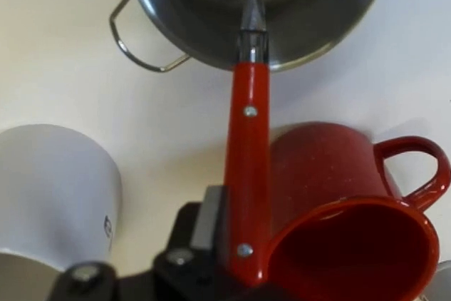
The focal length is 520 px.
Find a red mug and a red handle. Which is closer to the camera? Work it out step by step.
Red mug: at (352, 250), depth ≈ 31.2 cm
Red handle: at (247, 165), depth ≈ 17.4 cm
Compare the depths: 17.4 < 31.2
Closer to the camera: red handle
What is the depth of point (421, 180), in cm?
33.6
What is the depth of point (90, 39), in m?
0.262
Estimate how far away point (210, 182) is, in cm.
31.6
